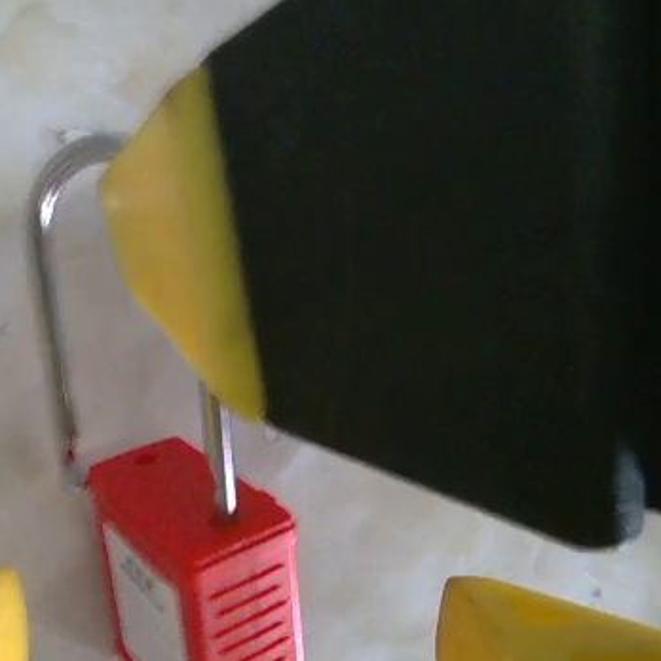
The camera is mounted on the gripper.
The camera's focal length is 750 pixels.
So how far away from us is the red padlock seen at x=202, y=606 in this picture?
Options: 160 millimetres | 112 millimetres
112 millimetres
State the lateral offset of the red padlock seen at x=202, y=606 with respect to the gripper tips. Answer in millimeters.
left by 5 millimetres
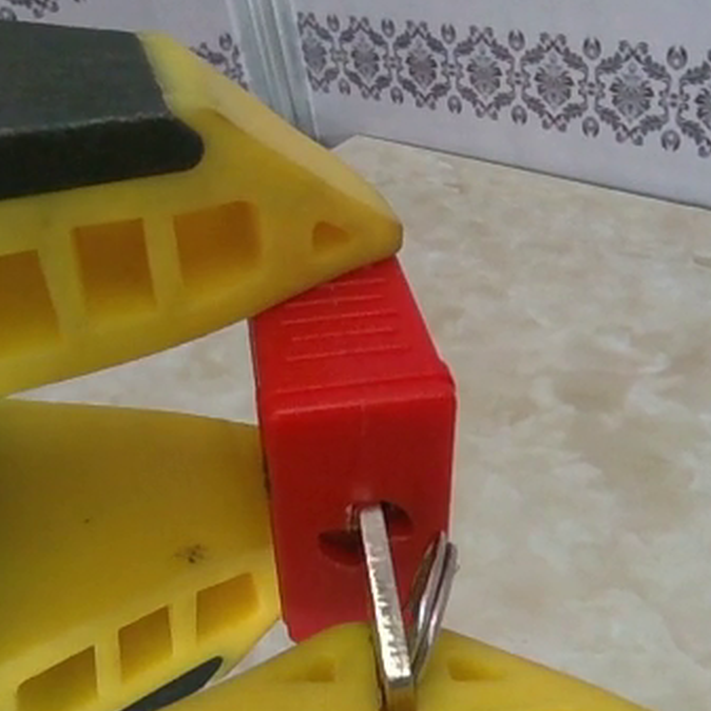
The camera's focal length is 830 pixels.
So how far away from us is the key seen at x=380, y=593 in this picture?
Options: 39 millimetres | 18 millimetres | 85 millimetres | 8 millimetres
85 millimetres
